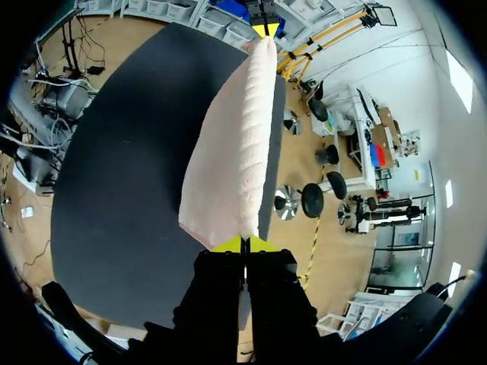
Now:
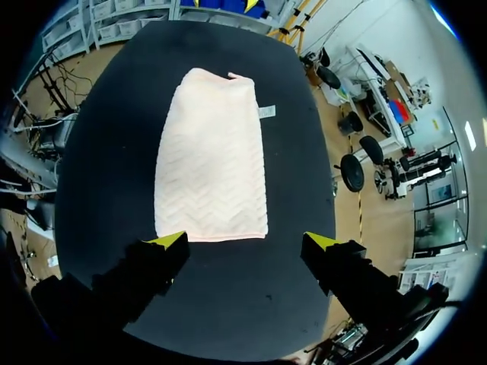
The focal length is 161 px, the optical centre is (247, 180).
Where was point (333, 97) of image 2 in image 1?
[319, 127]
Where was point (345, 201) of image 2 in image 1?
[302, 223]
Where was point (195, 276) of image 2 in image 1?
[157, 245]
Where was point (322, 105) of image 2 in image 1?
[306, 131]
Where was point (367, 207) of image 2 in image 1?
[325, 234]
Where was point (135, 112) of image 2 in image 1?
[140, 118]
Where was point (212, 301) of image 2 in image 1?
[164, 267]
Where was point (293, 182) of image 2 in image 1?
hidden
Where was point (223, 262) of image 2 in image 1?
[177, 241]
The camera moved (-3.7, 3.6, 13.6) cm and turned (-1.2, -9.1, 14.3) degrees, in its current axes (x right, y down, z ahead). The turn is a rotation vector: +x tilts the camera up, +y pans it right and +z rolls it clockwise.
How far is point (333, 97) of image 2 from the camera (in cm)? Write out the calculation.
Same point in image 1: (319, 127)
Lens distortion: too large to triangulate
Depth by eye ~ 148.6 cm
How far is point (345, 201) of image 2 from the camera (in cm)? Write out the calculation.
Same point in image 1: (302, 223)
Lens distortion: too large to triangulate
Depth by eye ~ 137.9 cm
